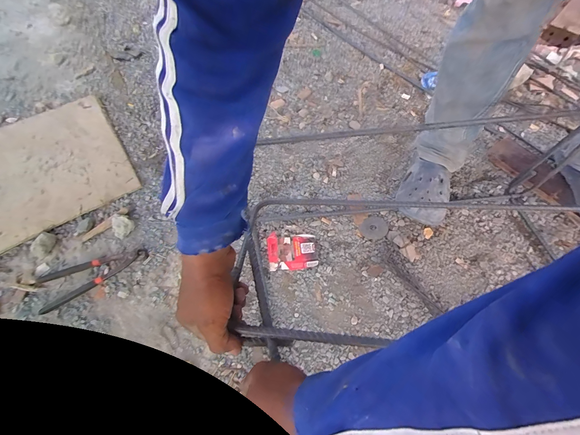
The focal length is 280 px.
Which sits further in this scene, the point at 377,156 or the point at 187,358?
the point at 377,156

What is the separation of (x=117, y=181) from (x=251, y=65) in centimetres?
61.2

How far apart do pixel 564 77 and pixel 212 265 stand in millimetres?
1277

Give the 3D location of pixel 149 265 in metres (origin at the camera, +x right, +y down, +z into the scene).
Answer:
(-0.308, 0.106, 0.619)

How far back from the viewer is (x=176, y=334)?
1.837 feet

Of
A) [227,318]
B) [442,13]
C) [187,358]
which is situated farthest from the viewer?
[442,13]

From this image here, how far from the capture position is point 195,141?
0.24m

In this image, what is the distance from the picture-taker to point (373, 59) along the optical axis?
99.3 centimetres

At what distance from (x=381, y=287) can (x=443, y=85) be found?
0.42 m

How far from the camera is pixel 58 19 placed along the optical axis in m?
1.09

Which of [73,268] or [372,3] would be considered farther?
[372,3]

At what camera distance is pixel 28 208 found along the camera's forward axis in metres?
0.65

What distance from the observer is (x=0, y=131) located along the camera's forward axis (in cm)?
72.9

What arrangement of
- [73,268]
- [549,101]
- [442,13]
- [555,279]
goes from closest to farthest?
[555,279], [73,268], [549,101], [442,13]

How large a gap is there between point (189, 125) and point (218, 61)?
0.178 feet

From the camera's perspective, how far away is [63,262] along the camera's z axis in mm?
612

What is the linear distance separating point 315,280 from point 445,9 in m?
1.25

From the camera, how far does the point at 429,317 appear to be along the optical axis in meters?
0.59

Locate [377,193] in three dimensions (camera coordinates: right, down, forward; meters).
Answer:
(0.226, -0.062, 0.728)

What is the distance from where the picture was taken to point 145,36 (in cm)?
107.9

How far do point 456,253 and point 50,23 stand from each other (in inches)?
61.13

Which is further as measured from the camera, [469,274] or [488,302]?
[469,274]

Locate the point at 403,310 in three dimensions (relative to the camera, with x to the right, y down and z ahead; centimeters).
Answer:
(23.8, 19.5, 59.5)
